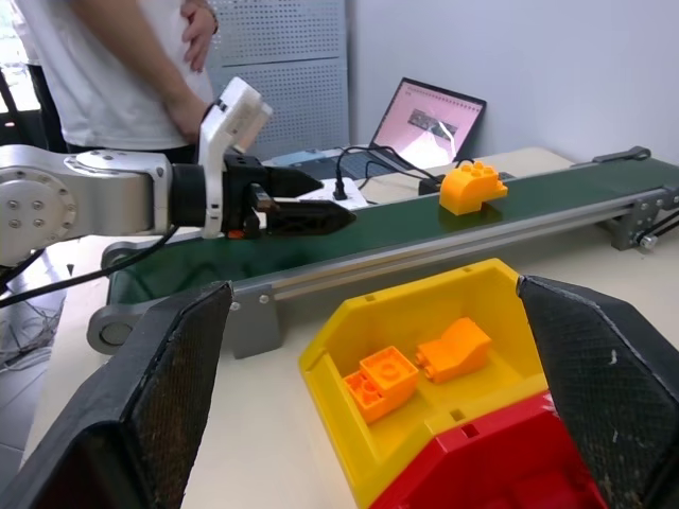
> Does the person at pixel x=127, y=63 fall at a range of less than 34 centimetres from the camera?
no
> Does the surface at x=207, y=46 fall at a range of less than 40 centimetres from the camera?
no
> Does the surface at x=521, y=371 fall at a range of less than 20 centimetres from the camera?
no
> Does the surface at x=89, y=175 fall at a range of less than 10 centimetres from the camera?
no
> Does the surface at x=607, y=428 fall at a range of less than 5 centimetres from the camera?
no
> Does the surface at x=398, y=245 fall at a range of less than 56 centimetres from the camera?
yes
